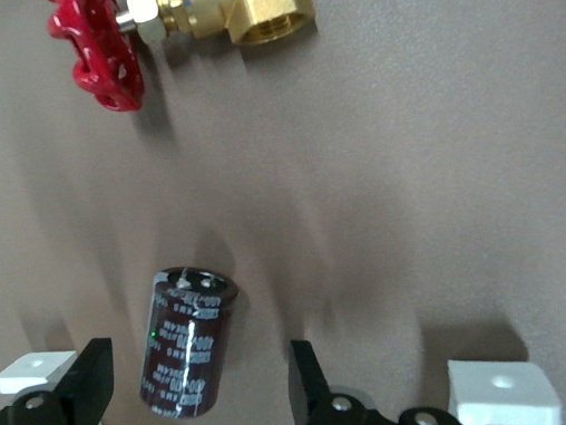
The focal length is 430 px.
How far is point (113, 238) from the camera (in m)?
0.179
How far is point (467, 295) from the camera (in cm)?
14.0
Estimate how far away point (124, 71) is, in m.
0.137
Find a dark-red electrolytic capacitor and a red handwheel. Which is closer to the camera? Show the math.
Dark-red electrolytic capacitor: at (189, 346), depth ≈ 14.6 cm
Red handwheel: at (95, 36), depth ≈ 12.2 cm
Depths: 12.2 < 14.6
Closer: red handwheel
